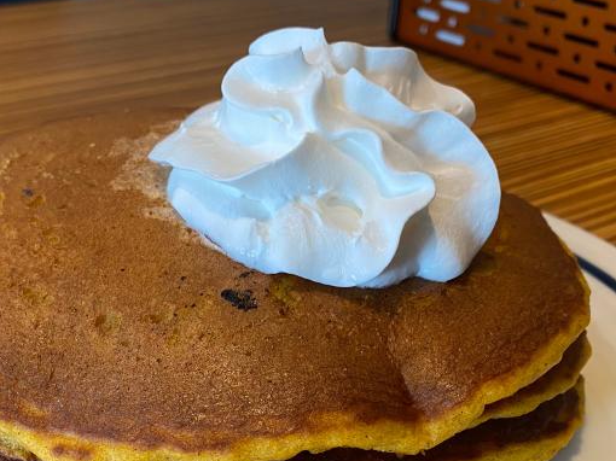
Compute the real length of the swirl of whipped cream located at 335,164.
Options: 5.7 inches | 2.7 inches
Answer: 2.7 inches
